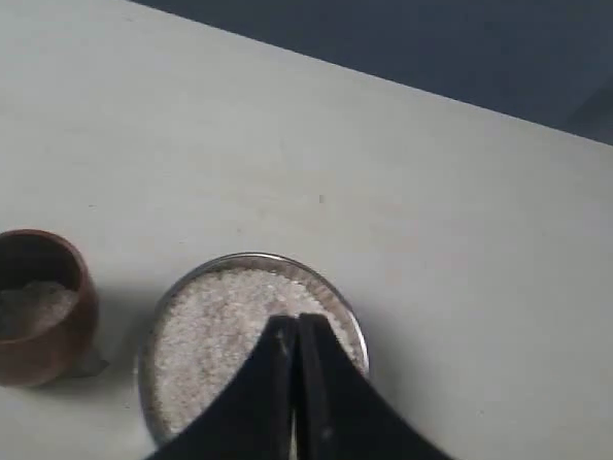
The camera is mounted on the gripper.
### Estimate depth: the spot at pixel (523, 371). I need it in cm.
42.3 cm

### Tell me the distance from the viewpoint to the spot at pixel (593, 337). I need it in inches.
18.2 in

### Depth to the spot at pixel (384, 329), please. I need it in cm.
40.6 cm

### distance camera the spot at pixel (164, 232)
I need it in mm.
393 mm

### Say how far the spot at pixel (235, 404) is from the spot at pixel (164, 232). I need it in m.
0.330 m

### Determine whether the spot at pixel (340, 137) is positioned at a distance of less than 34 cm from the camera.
no

